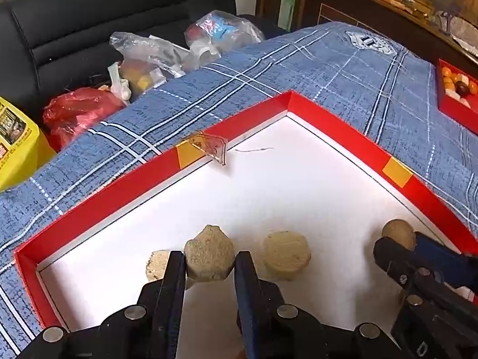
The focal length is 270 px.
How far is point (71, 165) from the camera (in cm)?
19.6
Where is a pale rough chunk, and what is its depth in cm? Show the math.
Pixel: (211, 251)
Endpoints: (206, 225), (212, 280)
Size in the image = sqrt((212 - 206)**2 + (280 - 225)**2) = 55 px
True size ~ 2.6 cm
Depth = focal length * true size / size in the image = 270 * 2.6 / 55 = 12.8 cm
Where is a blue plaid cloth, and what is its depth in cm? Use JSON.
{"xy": [357, 74], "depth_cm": 33.0}
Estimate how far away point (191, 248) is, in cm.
11.8
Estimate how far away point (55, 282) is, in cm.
14.4
